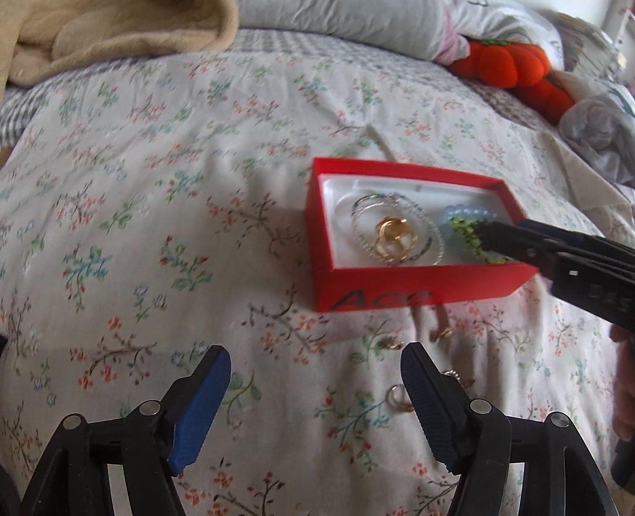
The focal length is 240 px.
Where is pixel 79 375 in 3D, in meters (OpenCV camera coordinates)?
(-0.151, 0.068, 0.127)

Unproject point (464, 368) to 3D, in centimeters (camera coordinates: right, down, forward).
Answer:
(10.7, 7.4, 18.5)

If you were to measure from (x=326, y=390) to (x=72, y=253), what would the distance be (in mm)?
217

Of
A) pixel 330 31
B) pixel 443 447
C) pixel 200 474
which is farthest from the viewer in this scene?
pixel 330 31

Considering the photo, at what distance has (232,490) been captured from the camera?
12.0cm

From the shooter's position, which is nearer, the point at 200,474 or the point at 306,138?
the point at 200,474

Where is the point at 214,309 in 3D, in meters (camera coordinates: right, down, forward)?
(-0.066, 0.027, 0.174)

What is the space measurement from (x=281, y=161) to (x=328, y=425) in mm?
235

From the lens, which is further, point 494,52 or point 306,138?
point 494,52

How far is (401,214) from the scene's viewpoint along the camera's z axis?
207mm

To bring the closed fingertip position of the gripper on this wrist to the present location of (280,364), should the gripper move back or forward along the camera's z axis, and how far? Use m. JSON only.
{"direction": "forward", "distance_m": 0.036}

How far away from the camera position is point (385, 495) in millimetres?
130

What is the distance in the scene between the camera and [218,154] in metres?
0.261

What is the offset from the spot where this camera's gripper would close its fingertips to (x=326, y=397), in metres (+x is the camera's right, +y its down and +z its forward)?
(0.005, 0.043, 0.032)

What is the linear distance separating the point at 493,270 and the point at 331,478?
0.542ft

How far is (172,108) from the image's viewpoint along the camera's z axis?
32.1 cm

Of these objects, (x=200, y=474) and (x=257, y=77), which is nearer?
(x=200, y=474)

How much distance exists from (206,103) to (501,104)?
2.236 ft

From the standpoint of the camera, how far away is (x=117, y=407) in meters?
0.125

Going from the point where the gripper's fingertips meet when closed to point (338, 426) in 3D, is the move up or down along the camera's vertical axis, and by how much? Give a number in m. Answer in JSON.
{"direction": "down", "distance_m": 0.059}

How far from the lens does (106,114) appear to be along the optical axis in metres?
0.301

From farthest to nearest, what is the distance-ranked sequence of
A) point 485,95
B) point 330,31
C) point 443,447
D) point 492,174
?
point 485,95 → point 330,31 → point 492,174 → point 443,447

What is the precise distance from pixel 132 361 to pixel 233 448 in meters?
0.079

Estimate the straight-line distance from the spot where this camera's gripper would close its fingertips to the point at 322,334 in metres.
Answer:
0.056

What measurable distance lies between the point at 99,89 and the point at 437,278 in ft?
1.708

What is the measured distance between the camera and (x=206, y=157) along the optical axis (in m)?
0.255

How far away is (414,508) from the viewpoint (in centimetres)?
12.5
